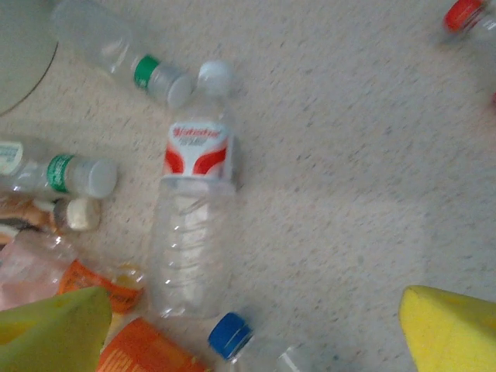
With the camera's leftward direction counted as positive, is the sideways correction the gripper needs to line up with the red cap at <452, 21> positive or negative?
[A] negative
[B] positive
A

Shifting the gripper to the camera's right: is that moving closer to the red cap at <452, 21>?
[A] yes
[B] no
A

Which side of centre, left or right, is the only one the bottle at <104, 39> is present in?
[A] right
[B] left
B

